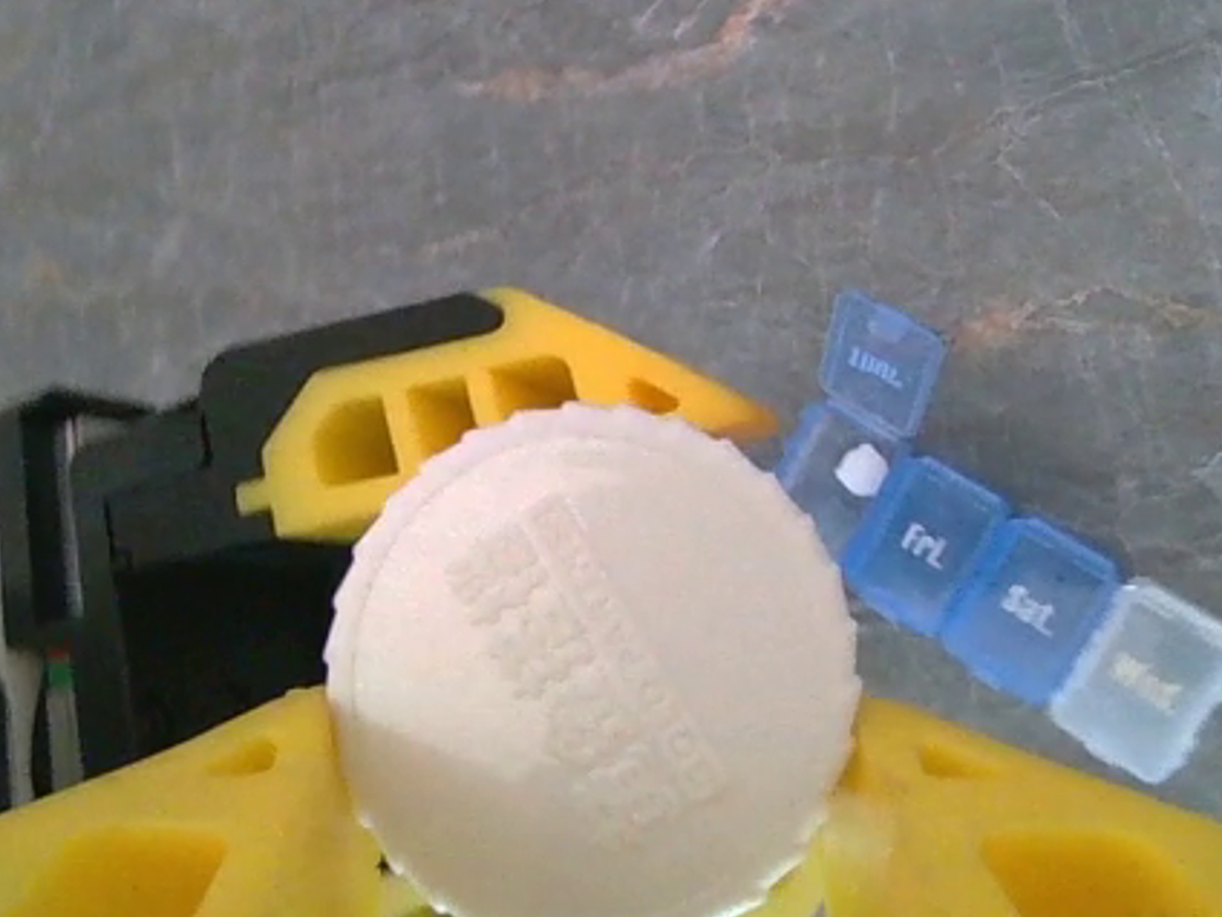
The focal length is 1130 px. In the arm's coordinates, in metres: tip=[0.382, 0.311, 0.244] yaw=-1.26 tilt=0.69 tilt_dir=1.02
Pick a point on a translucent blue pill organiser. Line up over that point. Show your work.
Translucent blue pill organiser: pixel (1004, 589)
Going straight down, the gripper lands at: (609, 766)
Error right in the image ≈ -0.001 m
Error up in the image ≈ -0.014 m, ignoring height (the point only appears above the landing spot because of the viewpoint)
Image right, in the arm's axes = (cos(yaw), sin(yaw)) = (cos(-1.26), sin(-1.26)) = (0.306, -0.952)
Image up, in the arm's axes = (-sin(yaw), cos(yaw)) = (0.952, 0.306)
Move = error right × image right + error up × image up = -0.001 × (0.306, -0.952) + (-0.014) × (0.952, 0.306) = (-0.014, -0.003) m
Goal = tip + move = (0.382, 0.311) + (-0.014, -0.003) = (0.368, 0.308) m
Length of the move = √((-0.014)² + (-0.003)²) = 0.014 m
Lined up before the move (within 0.02 m)? 0.014 < 0.02, so yes
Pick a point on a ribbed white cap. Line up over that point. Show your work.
Ribbed white cap: pixel (595, 615)
Going straight down, the gripper lands at: (609, 766)
Error right in the image ≈ 0.004 m
Error up in the image ≈ 0.015 m
Image right, in the arm's axes = (cos(yaw), sin(yaw)) = (cos(-1.26), sin(-1.26)) = (0.306, -0.952)
Image up, in the arm's axes = (-sin(yaw), cos(yaw)) = (0.952, 0.306)
Move = error right × image right + error up × image up = 0.004 × (0.306, -0.952) + 0.015 × (0.952, 0.306) = (0.016, 0.001) m
Goal = tip + move = (0.382, 0.311) + (0.016, 0.001) = (0.398, 0.312) m
Length of the move = √(0.016² + 0.001²) = 0.016 m
Lined up before the move (within 0.02 m)? 0.016 < 0.02, so yes
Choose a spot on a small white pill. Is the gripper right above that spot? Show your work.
Small white pill: pixel (854, 471)
Going straight down, the gripper lands at: (609, 766)
Error right in the image ≈ -0.040 m, ignoring height (the point only appears right of the landing spot because of the viewpoint)
Error up in the image ≈ 0.012 m
Image right, in the arm's axes = (cos(yaw), sin(yaw)) = (cos(-1.26), sin(-1.26)) = (0.306, -0.952)
Image up, in the arm's axes = (-sin(yaw), cos(yaw)) = (0.952, 0.306)
Move = error right × image right + error up × image up = -0.040 × (0.306, -0.952) + 0.012 × (0.952, 0.306) = (-0.001, 0.042) m
Goal = tip + move = (0.382, 0.311) + (-0.001, 0.042) = (0.381, 0.353) m
Length of the move = √((-0.001)² + 0.042²) = 0.042 m
Lined up (within 0.02 m)? 0.042 ≥ 0.02, so no
